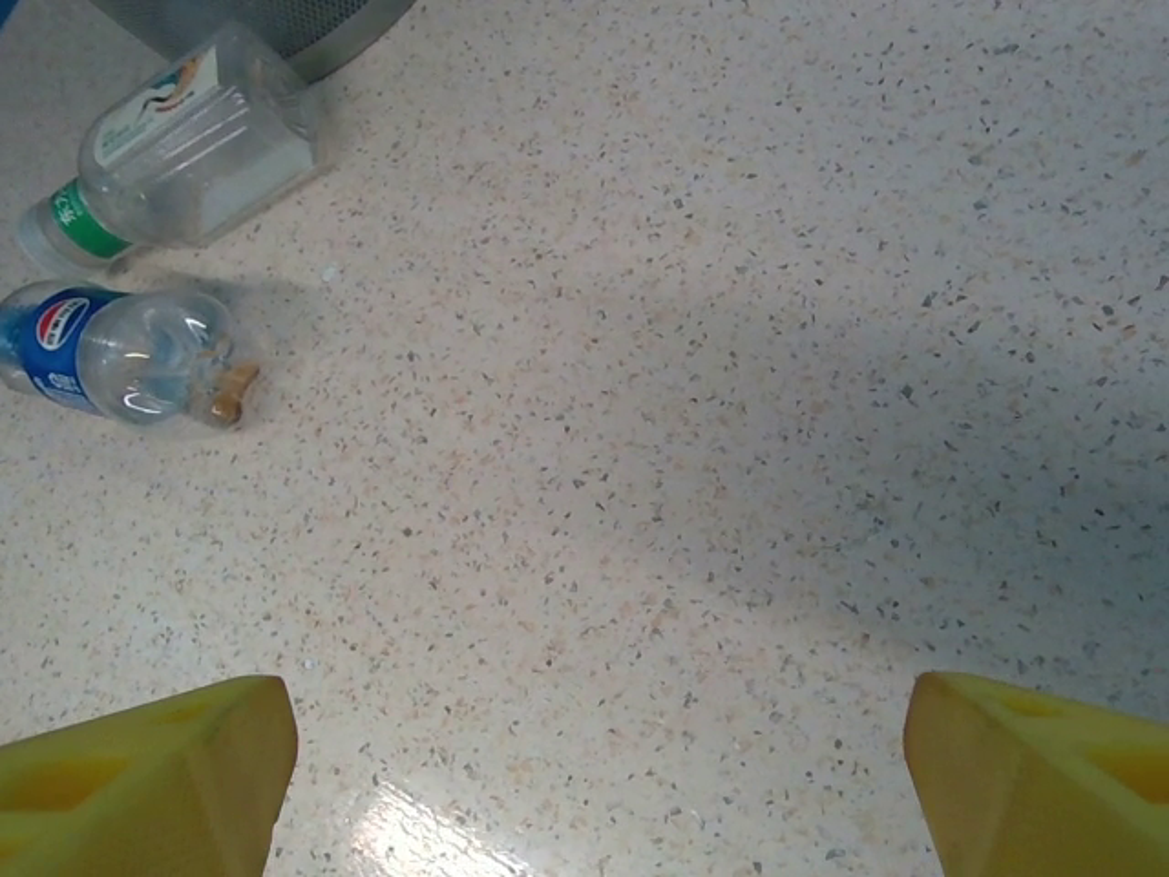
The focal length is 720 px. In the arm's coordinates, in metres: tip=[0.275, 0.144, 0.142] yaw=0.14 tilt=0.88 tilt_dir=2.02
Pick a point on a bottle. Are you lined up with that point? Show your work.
Bottle: pixel (192, 154)
Spot straight below the gripper: (754, 715)
Error right in the picture: about -0.220 m
Error up in the picture: about 0.237 m
Picture right, in the arm's axes = (cos(yaw), sin(yaw)) = (cos(0.14), sin(0.14)) = (0.990, 0.140)
Picture up, in the arm's axes = (-sin(yaw), cos(yaw)) = (-0.140, 0.990)
Move = error right * picture right + error up * picture up = -0.220 * (0.990, 0.140) + 0.237 * (-0.140, 0.990) = (-0.251, 0.204) m
Goal = tip + move = (0.275, 0.144) + (-0.251, 0.204) = (0.024, 0.348) m
Length of the move = sqrt((-0.251)^2 + 0.204^2) = 0.323 m
Lined up (within 0.02 m)? 0.323 >= 0.02, so no
